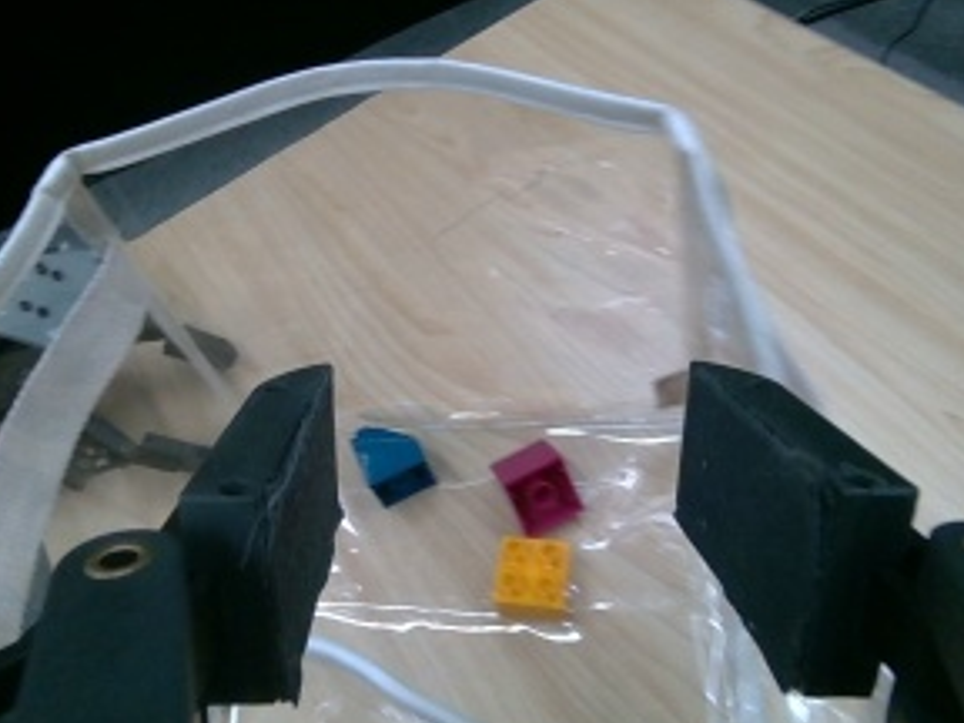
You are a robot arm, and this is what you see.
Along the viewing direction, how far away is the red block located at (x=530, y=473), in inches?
13.4 in

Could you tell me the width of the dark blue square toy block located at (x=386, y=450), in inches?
1.2 in

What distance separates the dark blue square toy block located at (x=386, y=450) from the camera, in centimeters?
35.8 cm

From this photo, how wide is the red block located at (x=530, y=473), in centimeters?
2.9 cm

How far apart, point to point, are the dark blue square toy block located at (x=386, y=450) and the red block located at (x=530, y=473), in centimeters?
7.2 cm

